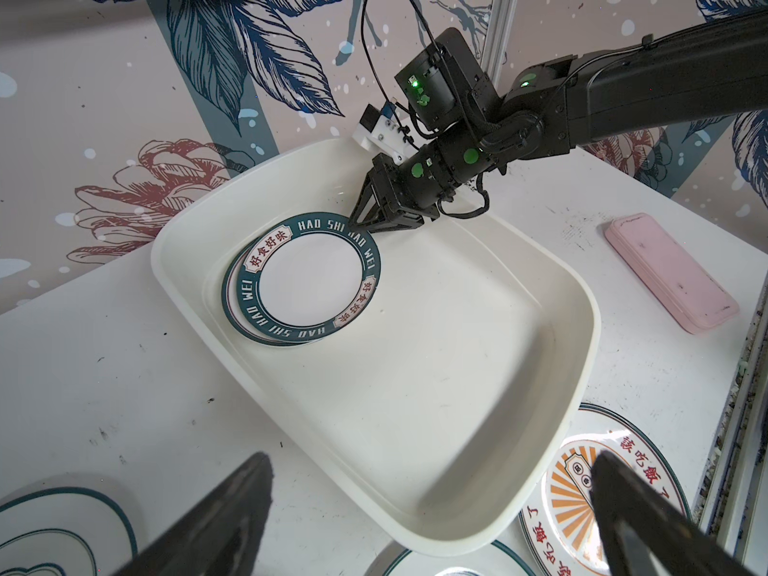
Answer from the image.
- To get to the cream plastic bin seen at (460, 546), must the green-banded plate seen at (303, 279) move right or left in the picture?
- Right
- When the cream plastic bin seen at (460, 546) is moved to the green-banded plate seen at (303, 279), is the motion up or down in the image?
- Up
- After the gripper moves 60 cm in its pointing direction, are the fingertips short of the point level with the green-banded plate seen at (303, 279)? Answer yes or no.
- No
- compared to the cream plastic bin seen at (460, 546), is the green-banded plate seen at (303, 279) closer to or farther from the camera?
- Farther
